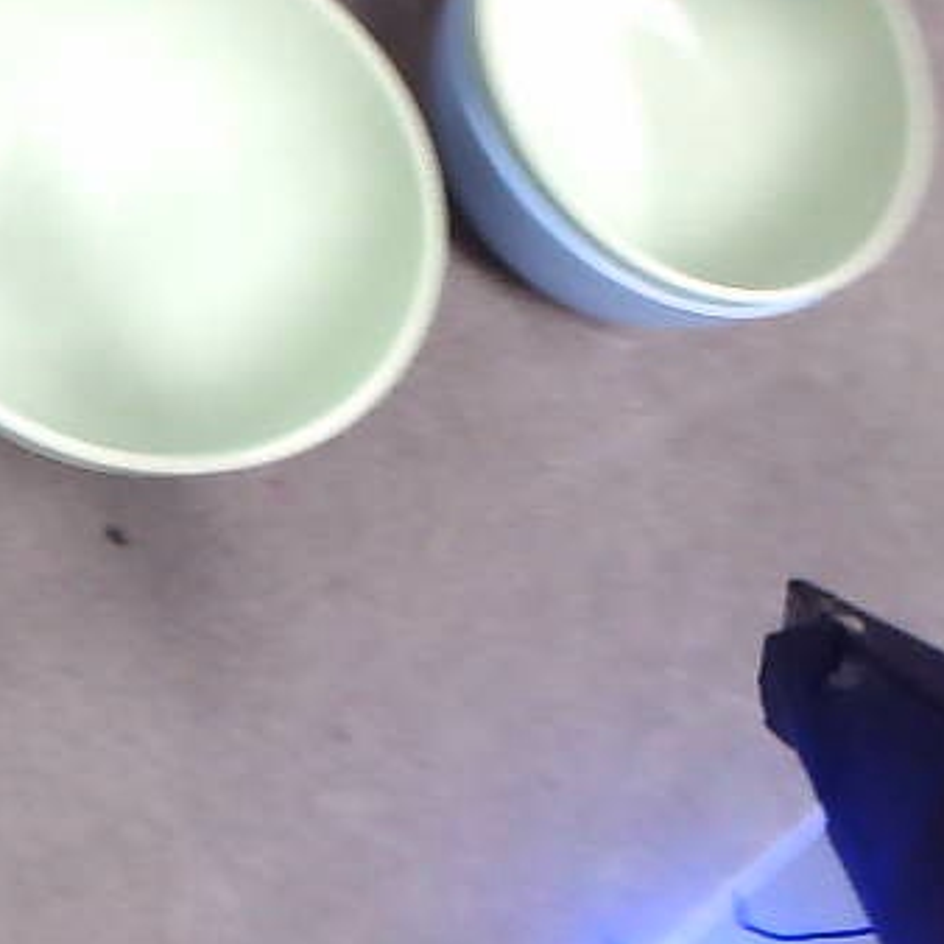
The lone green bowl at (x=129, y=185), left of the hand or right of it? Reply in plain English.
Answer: In this image, the lone green bowl at (x=129, y=185) sits on the gripper's left.
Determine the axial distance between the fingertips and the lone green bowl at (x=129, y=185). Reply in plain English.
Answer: Moving straight along its axis, the tool tip reaches the level of the lone green bowl at (x=129, y=185) after 8.3 inches.
